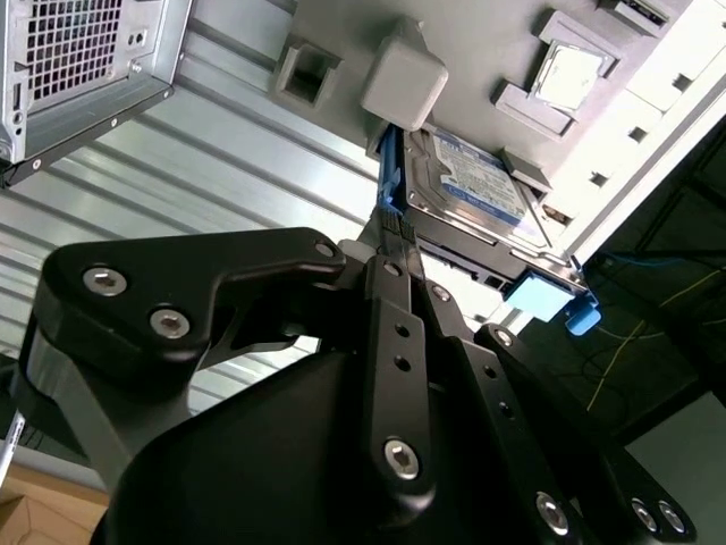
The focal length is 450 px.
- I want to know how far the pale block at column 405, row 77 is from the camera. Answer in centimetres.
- Approximately 17.6 cm.
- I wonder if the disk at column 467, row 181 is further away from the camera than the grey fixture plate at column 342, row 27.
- No
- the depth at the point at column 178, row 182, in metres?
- Approximately 0.367 m.
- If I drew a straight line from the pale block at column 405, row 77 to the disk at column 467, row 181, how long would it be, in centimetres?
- Just about 9.0 cm.
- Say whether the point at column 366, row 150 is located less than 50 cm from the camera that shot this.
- Yes
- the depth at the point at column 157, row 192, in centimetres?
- Maybe 37.4 cm.
